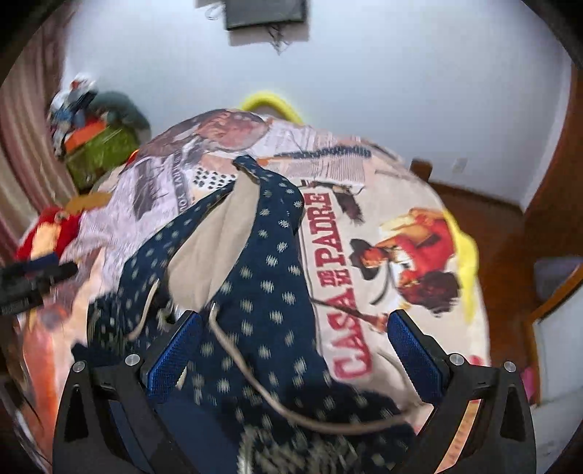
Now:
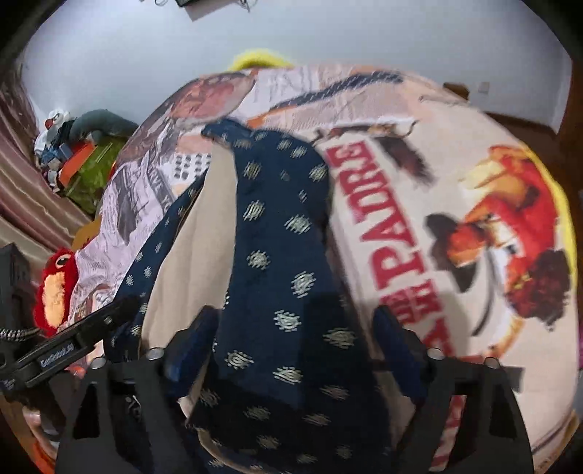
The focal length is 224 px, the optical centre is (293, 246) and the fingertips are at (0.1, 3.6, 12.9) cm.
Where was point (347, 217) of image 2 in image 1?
[307, 230]
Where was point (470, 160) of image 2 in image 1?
[393, 214]
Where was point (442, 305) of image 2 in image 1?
[352, 282]
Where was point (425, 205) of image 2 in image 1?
[353, 233]
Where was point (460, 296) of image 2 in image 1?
[365, 282]
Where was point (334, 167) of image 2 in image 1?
[306, 204]
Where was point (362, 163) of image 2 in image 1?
[323, 205]
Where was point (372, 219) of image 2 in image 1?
[321, 234]
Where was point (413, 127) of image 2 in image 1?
[361, 190]
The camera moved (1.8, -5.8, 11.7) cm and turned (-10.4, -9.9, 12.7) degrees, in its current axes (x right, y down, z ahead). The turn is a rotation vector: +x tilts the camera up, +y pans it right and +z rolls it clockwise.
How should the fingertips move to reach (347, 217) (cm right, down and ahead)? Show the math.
In image 1: (307, 230)
Lens distortion: small
With the camera's turn undone = (307, 230) rotated by (10.4, 9.9, -12.7) degrees = (339, 180)
Shift in y = 180 - 217 = -37 px
Pixels from centre = 180 - 246 = -66 px
Depth = (focal length · move down - pixels from centre · move ahead) / shift = (224 · (-5.8) - (-66) · 11.7) / (-37) = (-1299.2 - (-772.2)) / (-37) = -527 / (-37) = 14.2 cm
Right of the camera = (x - centre x) · depth / focal length = (347 - 293) · 14.2 / 224 = 3.4 cm
Down from the camera = (y - centre y) · depth / focal length = (217 - 246) · 14.2 / 224 = -1.8 cm
Offset = (right, down, depth) - fingertips = (3.4, -1.8, 14.2) - (0.1, 3.6, 12.9) = (3.3, -5.4, 1.3) cm
Between the fingers? no
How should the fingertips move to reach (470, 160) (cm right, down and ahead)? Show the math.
In image 1: (393, 214)
Lens distortion: too large to triangulate
Depth by eye ≈ 14.0 cm
Right of the camera ≈ 15.6 cm
Down from the camera ≈ -7.6 cm
Offset = (right, down, depth) - fingertips = (15.6, -7.6, 14.0) - (0.1, 3.6, 12.9) = (15.5, -11.2, 1.1) cm
Between the fingers? no
